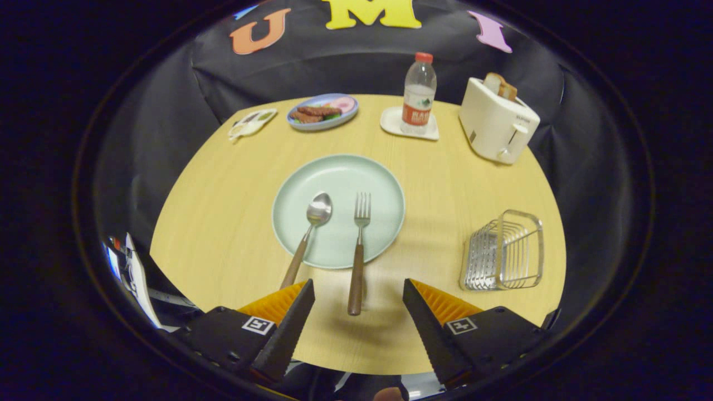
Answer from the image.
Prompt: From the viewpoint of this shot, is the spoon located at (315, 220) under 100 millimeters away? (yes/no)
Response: no

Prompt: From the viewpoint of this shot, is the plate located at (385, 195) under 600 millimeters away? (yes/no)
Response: yes

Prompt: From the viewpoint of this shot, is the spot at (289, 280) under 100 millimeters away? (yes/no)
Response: no

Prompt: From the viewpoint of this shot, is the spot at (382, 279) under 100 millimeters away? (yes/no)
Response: no

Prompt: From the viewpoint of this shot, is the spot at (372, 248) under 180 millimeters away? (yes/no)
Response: no

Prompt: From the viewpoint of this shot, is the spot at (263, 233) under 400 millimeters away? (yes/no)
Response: yes

